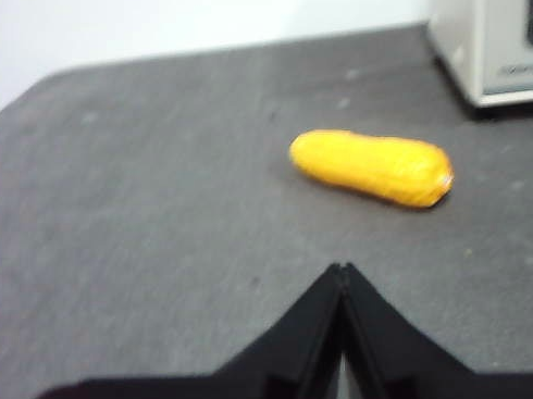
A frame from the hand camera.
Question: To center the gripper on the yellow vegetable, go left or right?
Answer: I'm going with right.

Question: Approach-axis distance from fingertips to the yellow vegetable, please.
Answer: That'd be 208 millimeters.

